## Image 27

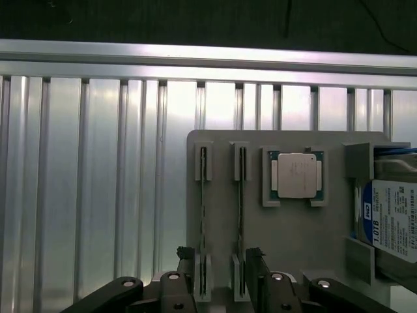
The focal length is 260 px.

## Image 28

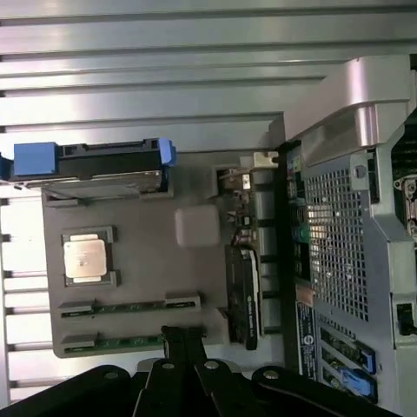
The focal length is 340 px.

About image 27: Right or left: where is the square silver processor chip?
right
